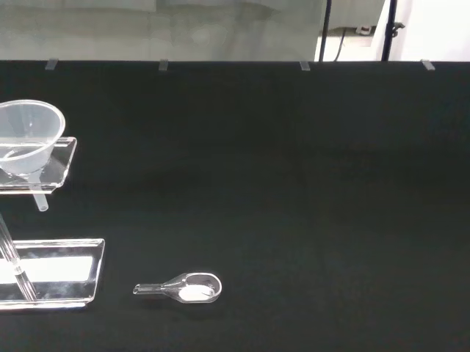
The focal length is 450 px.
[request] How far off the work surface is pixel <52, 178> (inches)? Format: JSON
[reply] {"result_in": 7.2}
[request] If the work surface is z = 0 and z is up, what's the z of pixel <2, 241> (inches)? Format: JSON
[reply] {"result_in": 2.6}
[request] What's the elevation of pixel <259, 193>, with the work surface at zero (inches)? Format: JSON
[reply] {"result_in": 0.0}
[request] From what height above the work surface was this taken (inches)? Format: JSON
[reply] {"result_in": 19.0}
